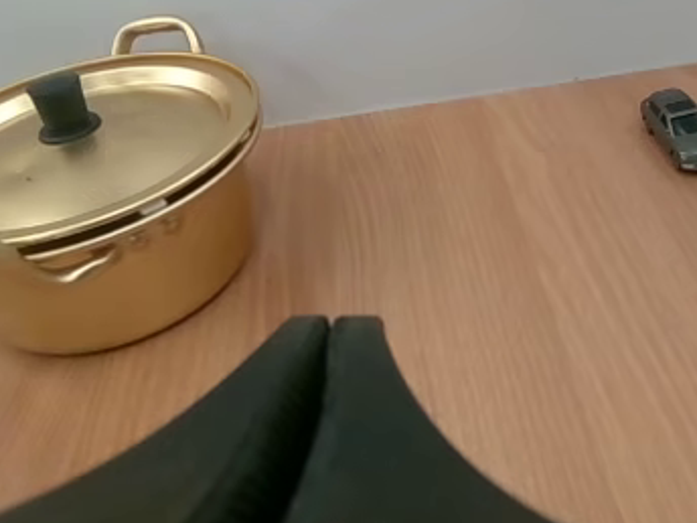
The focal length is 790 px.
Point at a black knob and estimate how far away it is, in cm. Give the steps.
Location: (55, 96)
Edge pixels: (52, 75), (74, 141)
Size in the image = sqrt((74 - 52)^2 + (141 - 75)^2) = 70 px
Real size: about 3.0 cm
Distance from the camera = focal length * real size / size in the image = 790 * 3.0 / 70 = 33.9 cm
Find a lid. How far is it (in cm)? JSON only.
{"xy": [78, 146], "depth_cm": 34.3}
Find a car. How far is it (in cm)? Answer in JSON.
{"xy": [695, 146], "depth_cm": 39.3}
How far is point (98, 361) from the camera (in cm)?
33.6
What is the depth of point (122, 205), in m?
0.298
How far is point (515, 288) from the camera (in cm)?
34.2
